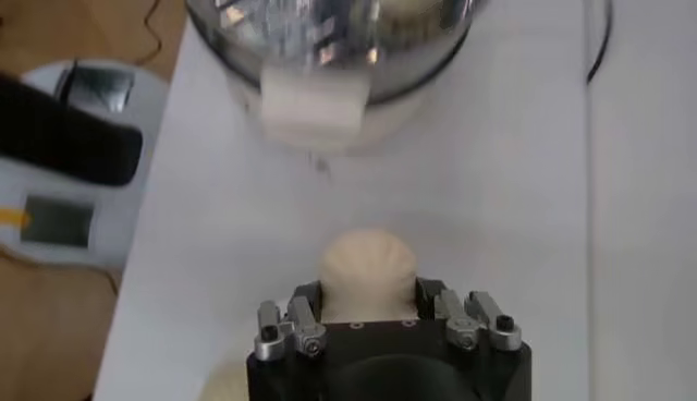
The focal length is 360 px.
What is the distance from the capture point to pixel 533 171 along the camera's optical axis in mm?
524

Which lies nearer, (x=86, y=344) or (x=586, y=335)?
(x=586, y=335)

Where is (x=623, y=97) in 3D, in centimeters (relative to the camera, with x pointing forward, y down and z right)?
(52.2, -16.1, 40.0)

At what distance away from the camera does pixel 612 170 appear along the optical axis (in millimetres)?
509

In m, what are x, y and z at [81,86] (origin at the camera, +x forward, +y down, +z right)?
(1.032, -0.350, -0.787)

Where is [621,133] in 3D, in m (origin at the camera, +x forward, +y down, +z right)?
(0.518, -0.107, 0.394)

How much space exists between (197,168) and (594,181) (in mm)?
552

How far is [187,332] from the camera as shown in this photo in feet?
1.371

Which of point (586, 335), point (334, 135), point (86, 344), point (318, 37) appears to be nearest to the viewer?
point (318, 37)

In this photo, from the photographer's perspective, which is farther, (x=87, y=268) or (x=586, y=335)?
(x=87, y=268)

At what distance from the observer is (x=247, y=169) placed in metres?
0.467

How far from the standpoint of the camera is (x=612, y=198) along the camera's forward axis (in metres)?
0.503

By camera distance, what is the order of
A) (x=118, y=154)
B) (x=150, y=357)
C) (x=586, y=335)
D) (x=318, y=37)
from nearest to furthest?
(x=318, y=37) → (x=150, y=357) → (x=586, y=335) → (x=118, y=154)

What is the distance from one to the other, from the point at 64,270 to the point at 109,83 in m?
0.564

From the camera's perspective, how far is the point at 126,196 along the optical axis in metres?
0.920

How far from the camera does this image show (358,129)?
0.959ft

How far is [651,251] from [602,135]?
0.177 metres

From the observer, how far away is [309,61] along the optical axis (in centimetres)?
26.6

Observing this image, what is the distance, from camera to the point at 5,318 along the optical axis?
1011 mm

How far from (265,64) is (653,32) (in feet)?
1.981

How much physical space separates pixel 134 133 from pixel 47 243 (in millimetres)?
343

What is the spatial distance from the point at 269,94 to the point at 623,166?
51.2 cm
